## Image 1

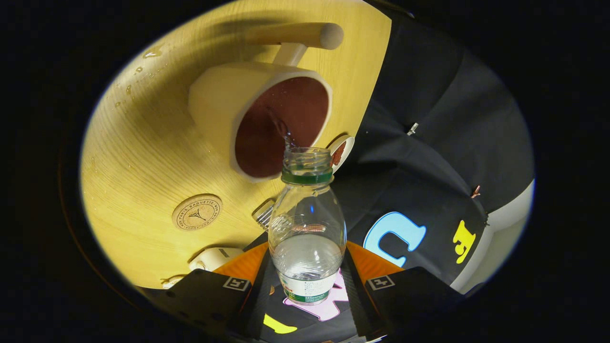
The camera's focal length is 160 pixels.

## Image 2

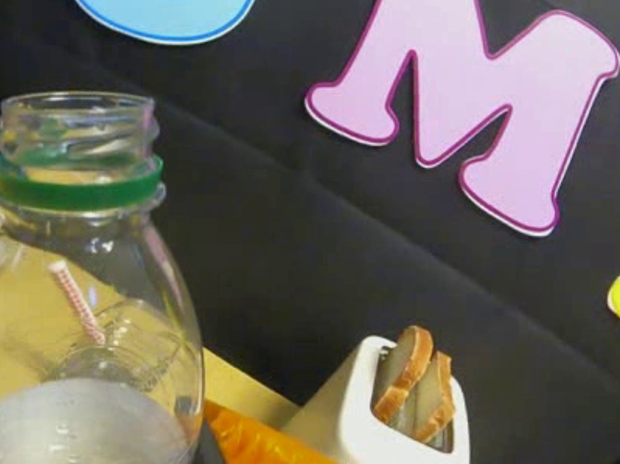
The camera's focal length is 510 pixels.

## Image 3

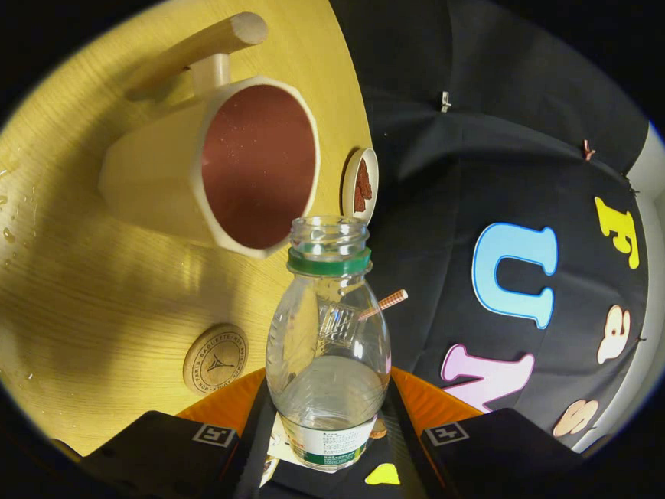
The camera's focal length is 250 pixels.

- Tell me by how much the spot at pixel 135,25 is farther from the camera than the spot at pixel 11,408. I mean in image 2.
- About 0.500 metres.
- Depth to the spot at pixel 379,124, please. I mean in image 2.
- About 0.566 metres.
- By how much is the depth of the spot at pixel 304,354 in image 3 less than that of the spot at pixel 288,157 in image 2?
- 0.494 metres.
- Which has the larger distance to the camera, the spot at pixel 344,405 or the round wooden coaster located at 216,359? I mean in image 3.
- The round wooden coaster located at 216,359.
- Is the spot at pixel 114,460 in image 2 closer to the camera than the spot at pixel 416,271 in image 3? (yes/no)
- Yes.
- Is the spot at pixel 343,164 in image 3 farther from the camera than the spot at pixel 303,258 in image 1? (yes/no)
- Yes.
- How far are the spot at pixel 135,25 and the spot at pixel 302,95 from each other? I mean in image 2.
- About 0.244 metres.
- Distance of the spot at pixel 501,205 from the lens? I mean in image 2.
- About 0.567 metres.
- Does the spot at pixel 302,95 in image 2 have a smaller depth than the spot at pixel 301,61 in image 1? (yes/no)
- No.
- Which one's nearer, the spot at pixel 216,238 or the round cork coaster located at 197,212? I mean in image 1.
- The round cork coaster located at 197,212.
